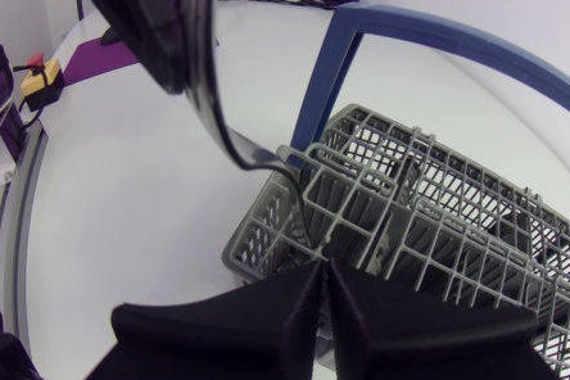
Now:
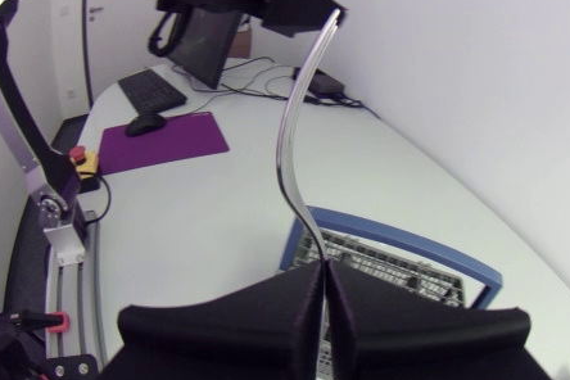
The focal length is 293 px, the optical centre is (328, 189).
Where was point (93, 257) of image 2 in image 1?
[25, 176]
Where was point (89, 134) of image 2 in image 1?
[64, 49]
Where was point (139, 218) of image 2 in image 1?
[92, 124]
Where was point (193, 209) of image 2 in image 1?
[160, 107]
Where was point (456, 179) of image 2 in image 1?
[493, 97]
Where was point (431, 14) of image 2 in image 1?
out of view
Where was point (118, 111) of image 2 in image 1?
[98, 26]
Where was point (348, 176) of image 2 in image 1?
[368, 74]
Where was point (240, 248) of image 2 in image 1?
[216, 150]
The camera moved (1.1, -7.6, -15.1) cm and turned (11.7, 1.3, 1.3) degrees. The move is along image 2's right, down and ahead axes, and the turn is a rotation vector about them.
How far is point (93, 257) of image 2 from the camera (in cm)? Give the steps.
In image 1: (25, 176)
Lens distortion: too large to triangulate
Depth by eye: about 33.9 cm
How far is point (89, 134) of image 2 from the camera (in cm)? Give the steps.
In image 1: (64, 49)
Lens distortion: too large to triangulate
Depth by eye: about 63.4 cm
